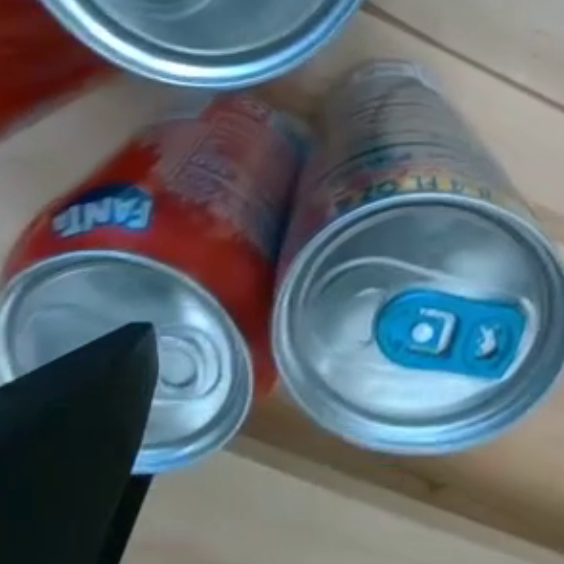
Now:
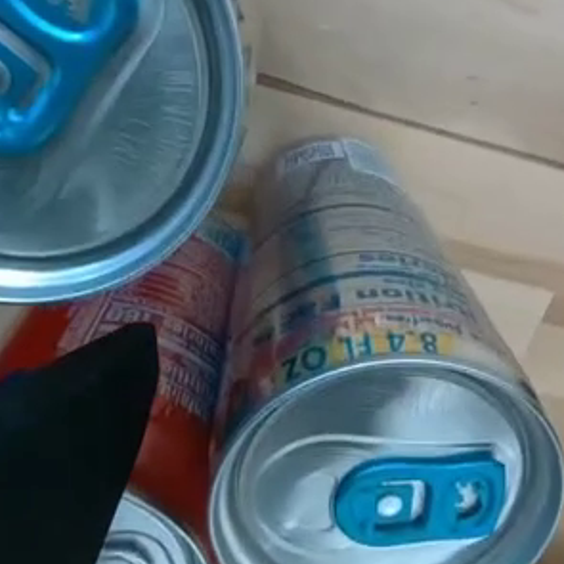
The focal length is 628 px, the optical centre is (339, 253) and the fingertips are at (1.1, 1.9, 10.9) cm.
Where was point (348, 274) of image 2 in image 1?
[420, 143]
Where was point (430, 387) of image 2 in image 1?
[475, 233]
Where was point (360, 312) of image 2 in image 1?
[429, 164]
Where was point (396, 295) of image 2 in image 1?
[460, 161]
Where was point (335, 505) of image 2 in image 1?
[377, 322]
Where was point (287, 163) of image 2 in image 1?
[363, 75]
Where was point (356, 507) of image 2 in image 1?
[394, 328]
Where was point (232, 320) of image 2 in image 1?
[297, 192]
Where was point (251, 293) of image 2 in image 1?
[321, 164]
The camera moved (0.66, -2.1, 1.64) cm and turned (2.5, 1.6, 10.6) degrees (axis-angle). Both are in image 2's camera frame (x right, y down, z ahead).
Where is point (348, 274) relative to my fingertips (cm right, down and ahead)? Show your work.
In image 1: (420, 143)
Lens distortion: small
With the camera's turn undone = (420, 143) rotated by (-2.5, -1.6, -10.6) degrees = (383, 160)
Parallax in y = 160 − 274 = -114 px
Pixels from centre = 160 − 253 = -93 px
Depth = (focal length × move down − pixels from centre × move ahead) ÷ parallax = (628 × (-2.1) − (-93) × 1.64) ÷ (-114) = (-1318.8 − (-152.52)) ÷ (-114) = -1166.28 ÷ (-114) = 10.2 cm
Right of the camera = (x − centre x) × depth ÷ focal length = (348 − 339) × 10.2 ÷ 628 = 0.1 cm
Down from the camera = (y − centre y) × depth ÷ focal length = (274 − 253) × 10.2 ÷ 628 = 0.3 cm
From the fingertips = (right, down, depth) − fingertips = (0.1, 0.3, 10.2) − (1.1, 1.9, 10.9) = (-1.0, -1.6, -0.7) cm
Would closing now pinch that exact spot? maybe
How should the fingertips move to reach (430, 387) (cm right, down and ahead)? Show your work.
In image 1: (475, 233)
Lens distortion: small
With the camera's turn undone = (475, 233) rotated by (-2.5, -1.6, -10.6) degrees = (453, 237)
Parallax in y = 237 − 387 = -150 px
Pixels from centre = 237 − 253 = -16 px
Depth = (focal length × move down − pixels from centre × move ahead) ÷ parallax = (628 × (-2.1) − (-16) × 1.64) ÷ (-150) = (-1318.8 − (-26.24)) ÷ (-150) = -1292.56 ÷ (-150) = 8.6 cm
Right of the camera = (x − centre x) × depth ÷ focal length = (430 − 339) × 8.6 ÷ 628 = 1.2 cm
Down from the camera = (y − centre y) × depth ÷ focal length = (387 − 253) × 8.6 ÷ 628 = 1.8 cm
From the fingertips = (right, down, depth) − fingertips = (1.2, 1.8, 8.6) − (1.1, 1.9, 10.9) = (0.1, -0.1, -2.3) cm
Would closing now pinch that exact spot? yes
